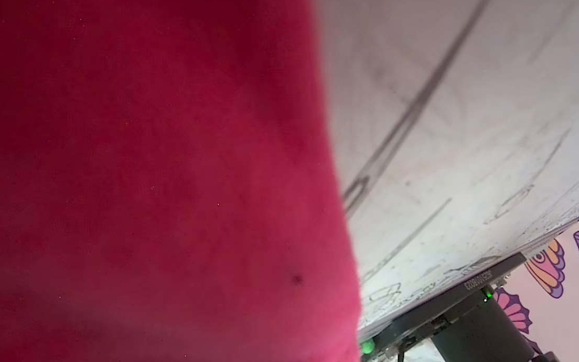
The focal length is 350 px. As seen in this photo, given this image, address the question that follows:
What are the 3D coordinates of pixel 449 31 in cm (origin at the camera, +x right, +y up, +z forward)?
(1.7, 1.4, 3.8)

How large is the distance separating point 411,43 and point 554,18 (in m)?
0.025

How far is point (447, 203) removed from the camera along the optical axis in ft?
0.273

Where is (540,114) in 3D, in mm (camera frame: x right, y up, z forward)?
(51, 12, 70)

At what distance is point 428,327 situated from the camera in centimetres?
27.3

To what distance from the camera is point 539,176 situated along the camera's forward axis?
0.114 m

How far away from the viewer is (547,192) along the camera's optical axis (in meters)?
0.150

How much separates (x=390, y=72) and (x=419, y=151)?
20 millimetres

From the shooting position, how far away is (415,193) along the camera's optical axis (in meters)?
0.068

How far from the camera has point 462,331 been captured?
25.9 centimetres

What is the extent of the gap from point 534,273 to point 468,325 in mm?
354

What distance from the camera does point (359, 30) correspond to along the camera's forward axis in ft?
0.104

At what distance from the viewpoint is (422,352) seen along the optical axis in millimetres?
601

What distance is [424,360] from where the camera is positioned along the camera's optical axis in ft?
1.966

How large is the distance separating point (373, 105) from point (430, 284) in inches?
6.76

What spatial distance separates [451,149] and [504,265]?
0.309m

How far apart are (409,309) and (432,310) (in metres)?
0.031

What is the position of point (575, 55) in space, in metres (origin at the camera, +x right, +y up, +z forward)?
(0.046, 0.019, 0.057)
